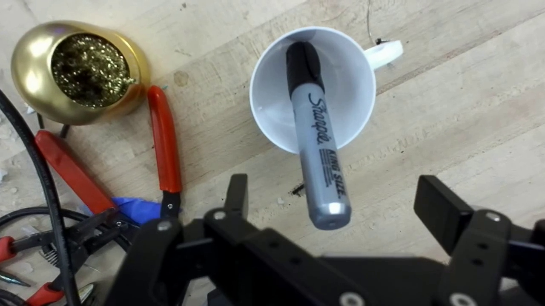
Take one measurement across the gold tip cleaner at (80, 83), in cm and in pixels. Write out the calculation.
True size ≈ 6.4 cm
Edges: (80, 22), (80, 125)
Size in the image = 125 − 22 = 103 px
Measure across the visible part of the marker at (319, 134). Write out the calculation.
True size ≈ 2.0 cm
Edges: (297, 138), (333, 132)
Size in the image = √((333 − 297)² + (138 − 132)²) = 36 px
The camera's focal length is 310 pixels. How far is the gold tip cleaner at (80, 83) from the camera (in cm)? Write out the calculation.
Depth = focal length × true size / size in the image = 310 × 6.4 / 103 = 19.3 cm
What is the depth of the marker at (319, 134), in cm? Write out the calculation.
Depth = focal length × true size / size in the image = 310 × 2.0 / 36 = 17.2 cm
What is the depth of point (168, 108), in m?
0.250
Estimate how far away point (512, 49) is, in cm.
26.0
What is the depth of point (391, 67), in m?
0.258
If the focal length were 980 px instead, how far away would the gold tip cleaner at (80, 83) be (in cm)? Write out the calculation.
Depth = focal length × true size / size in the image = 980 × 6.4 / 103 = 60.9 cm
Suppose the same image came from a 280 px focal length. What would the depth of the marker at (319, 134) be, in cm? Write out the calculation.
Depth = focal length × true size / size in the image = 280 × 2.0 / 36 = 15.6 cm
